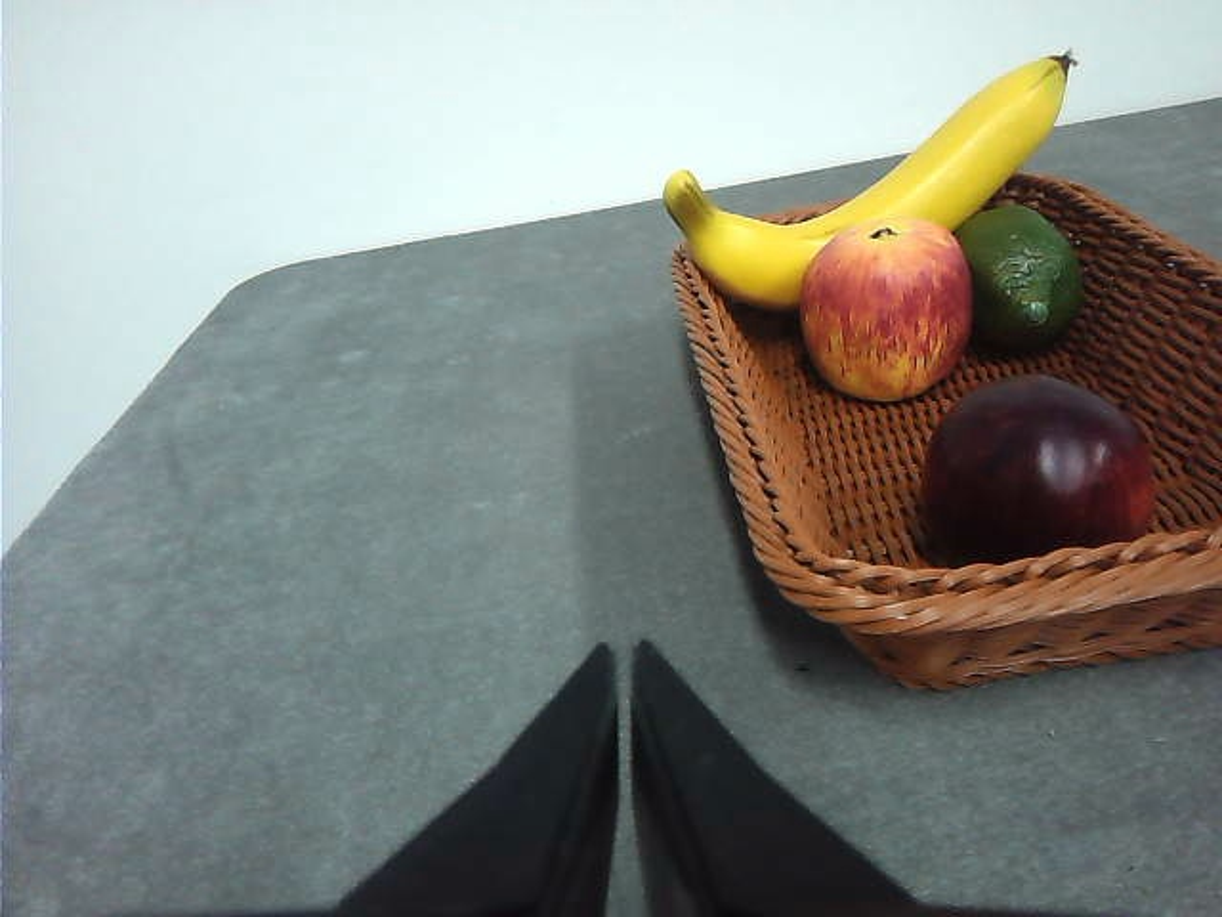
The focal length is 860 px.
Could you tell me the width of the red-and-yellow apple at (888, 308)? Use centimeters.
roughly 6.7 centimeters
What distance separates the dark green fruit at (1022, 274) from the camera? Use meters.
roughly 0.360 meters
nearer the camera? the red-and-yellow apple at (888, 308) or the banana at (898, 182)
the red-and-yellow apple
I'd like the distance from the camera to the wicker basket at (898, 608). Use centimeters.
roughly 20.6 centimeters
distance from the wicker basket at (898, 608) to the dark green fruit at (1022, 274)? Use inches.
roughly 8.5 inches
